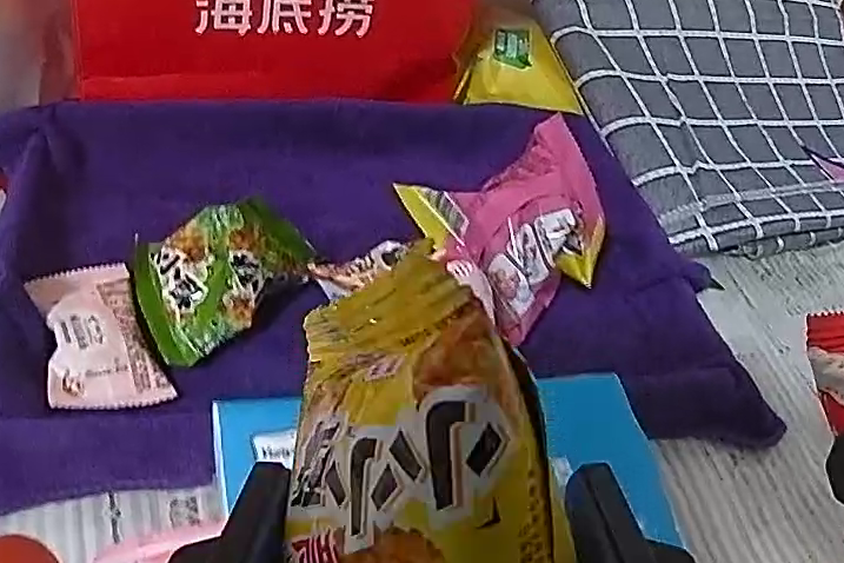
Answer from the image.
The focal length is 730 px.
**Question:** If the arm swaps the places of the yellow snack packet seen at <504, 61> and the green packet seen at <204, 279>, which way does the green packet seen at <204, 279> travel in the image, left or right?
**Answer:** right

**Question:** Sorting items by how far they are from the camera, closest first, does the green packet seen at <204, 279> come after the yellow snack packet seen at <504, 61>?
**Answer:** no

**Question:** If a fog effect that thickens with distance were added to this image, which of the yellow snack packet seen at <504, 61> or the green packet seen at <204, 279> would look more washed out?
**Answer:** the yellow snack packet

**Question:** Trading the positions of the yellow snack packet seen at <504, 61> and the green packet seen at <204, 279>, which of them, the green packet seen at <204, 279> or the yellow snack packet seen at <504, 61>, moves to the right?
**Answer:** the green packet

